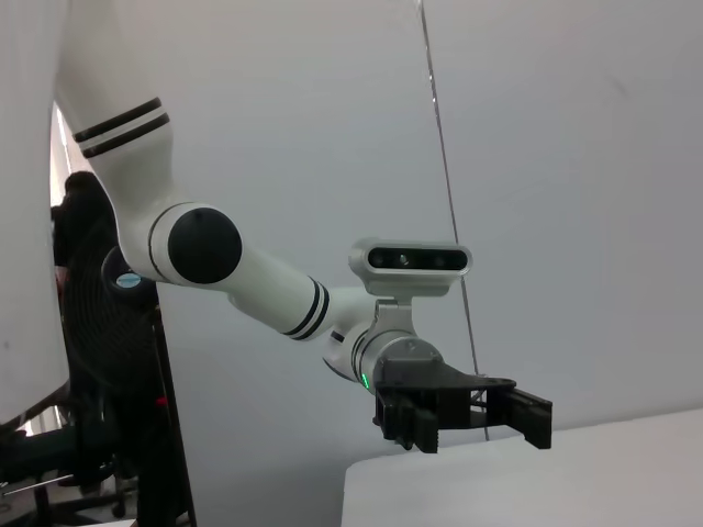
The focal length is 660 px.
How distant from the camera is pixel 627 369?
0.90m

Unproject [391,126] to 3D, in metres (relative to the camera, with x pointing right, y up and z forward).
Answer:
(0.043, 0.184, 0.884)

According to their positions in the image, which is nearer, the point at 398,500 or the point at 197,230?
the point at 197,230

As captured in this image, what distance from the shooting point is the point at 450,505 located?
755 millimetres

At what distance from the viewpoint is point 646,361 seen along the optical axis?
899 mm

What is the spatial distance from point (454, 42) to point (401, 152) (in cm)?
15.5

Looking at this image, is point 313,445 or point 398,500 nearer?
point 398,500

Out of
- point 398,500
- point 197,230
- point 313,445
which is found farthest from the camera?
point 313,445

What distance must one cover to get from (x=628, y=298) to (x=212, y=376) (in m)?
0.57

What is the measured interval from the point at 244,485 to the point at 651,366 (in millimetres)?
582

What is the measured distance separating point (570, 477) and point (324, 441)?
331 mm

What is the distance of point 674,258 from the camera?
0.88 metres

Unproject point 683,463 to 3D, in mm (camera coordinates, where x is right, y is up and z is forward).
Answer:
(368, -226, 762)

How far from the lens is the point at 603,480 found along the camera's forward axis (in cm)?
75.4

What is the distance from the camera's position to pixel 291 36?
2.884 ft

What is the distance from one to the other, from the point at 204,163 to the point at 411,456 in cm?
48.9

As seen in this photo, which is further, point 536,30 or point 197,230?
point 536,30

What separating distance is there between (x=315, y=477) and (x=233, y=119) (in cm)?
50.6

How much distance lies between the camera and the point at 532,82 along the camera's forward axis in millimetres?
867

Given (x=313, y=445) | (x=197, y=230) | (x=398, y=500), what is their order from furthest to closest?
(x=313, y=445) > (x=398, y=500) > (x=197, y=230)

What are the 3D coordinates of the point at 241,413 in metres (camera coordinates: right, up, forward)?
(-0.165, -0.207, 0.932)

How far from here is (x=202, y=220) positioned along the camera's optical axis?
0.52 meters

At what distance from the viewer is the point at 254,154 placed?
89.7 centimetres
